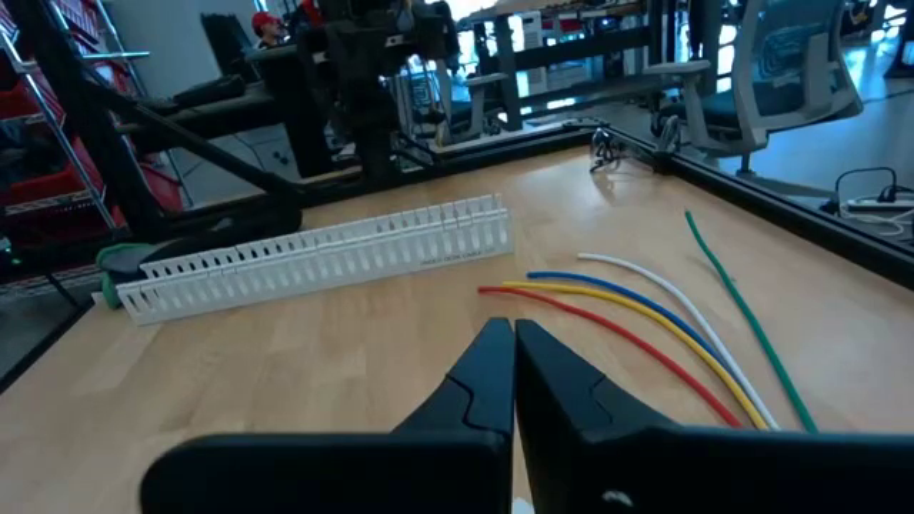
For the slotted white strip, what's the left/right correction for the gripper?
6 inches left
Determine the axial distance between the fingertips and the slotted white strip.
roughly 13 inches
